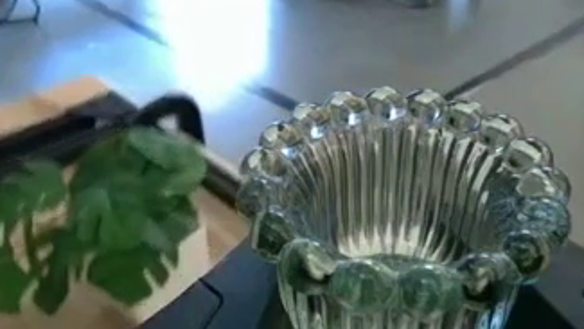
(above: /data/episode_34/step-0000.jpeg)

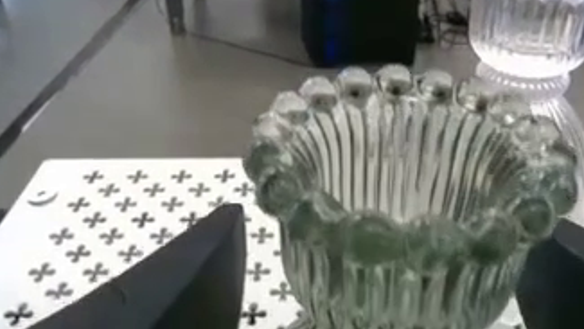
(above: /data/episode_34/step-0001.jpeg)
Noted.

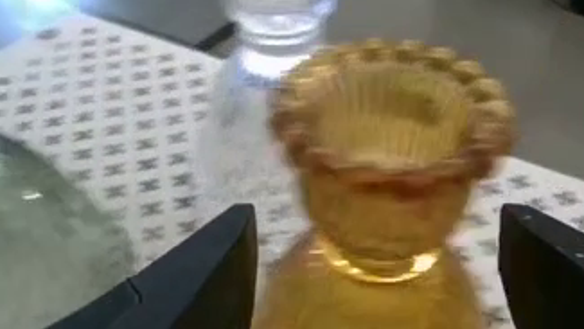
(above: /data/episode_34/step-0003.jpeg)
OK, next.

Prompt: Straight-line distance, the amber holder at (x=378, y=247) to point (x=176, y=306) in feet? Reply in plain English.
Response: 0.1 feet

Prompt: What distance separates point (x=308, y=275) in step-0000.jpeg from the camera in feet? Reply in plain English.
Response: I'd estimate 0.2 feet.

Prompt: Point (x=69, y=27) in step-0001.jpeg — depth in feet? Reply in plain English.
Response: It's 9.8 feet away.

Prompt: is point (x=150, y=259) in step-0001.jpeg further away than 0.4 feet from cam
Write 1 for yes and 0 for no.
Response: 0

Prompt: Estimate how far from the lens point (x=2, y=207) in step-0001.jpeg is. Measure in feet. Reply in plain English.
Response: Close to 5.9 feet.

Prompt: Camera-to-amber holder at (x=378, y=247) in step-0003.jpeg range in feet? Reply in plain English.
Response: Looks like 0.3 feet.

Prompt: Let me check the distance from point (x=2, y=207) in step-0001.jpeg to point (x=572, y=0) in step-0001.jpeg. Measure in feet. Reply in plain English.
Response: I get 6.3 feet.

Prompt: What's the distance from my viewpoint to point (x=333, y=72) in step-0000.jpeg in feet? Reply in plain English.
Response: 8.6 feet from the camera.

